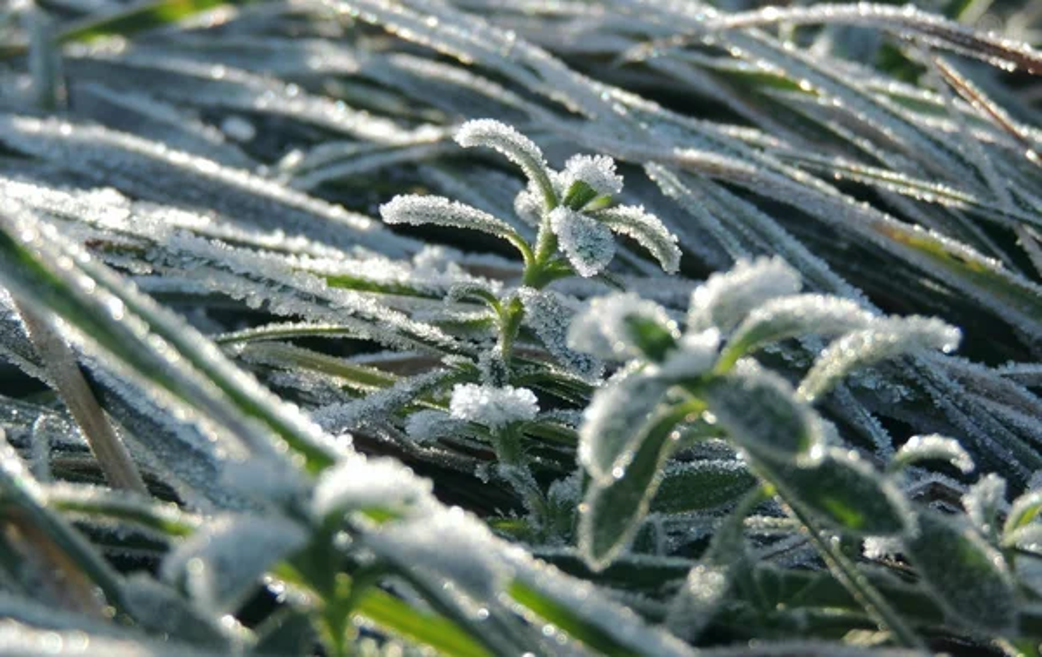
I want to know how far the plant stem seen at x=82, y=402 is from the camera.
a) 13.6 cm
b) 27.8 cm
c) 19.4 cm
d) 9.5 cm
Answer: c) 19.4 cm
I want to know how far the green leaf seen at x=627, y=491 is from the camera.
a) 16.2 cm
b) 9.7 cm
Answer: a) 16.2 cm
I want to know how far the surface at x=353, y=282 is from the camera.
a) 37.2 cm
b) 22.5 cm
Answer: b) 22.5 cm
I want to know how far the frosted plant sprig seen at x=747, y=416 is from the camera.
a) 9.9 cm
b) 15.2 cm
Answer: b) 15.2 cm
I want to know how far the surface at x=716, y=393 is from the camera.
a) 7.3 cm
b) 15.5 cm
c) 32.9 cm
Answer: b) 15.5 cm
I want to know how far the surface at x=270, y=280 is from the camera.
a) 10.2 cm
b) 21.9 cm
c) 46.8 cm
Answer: b) 21.9 cm
